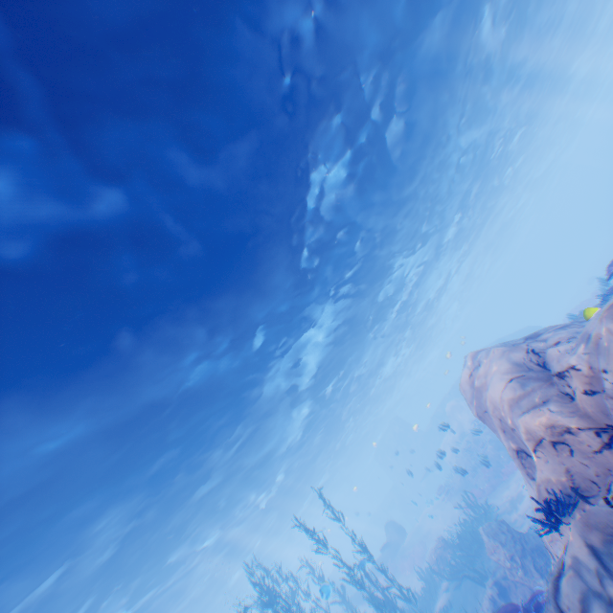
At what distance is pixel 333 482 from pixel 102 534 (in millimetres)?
42903

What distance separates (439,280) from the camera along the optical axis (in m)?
32.2

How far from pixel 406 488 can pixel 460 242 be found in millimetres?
34703

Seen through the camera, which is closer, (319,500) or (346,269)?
(346,269)

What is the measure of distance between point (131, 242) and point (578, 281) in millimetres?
71223

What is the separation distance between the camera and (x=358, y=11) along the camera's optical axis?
878cm

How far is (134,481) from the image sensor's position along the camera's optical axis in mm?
12055

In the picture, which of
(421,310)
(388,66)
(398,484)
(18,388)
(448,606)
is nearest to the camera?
(18,388)

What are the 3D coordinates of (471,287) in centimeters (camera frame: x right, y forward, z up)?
(2803, 5200, 317)

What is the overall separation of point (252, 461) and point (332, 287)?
12.6 metres

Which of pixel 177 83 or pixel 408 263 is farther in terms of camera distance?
pixel 408 263

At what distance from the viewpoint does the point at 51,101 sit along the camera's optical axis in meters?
5.24

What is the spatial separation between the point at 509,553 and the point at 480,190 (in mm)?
25772

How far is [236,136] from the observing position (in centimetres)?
798

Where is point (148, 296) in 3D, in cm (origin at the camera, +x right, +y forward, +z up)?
(-435, 846, 28)

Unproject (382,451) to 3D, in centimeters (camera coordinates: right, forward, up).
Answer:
(1221, 4916, -2327)

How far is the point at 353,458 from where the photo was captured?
51.7 meters

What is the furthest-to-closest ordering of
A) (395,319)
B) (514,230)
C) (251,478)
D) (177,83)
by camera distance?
(514,230) > (395,319) > (251,478) > (177,83)

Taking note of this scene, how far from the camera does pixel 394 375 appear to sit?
40781mm

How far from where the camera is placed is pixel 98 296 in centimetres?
746

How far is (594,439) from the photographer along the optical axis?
15.4 ft

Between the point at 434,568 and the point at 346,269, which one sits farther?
the point at 434,568

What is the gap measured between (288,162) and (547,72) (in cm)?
2757
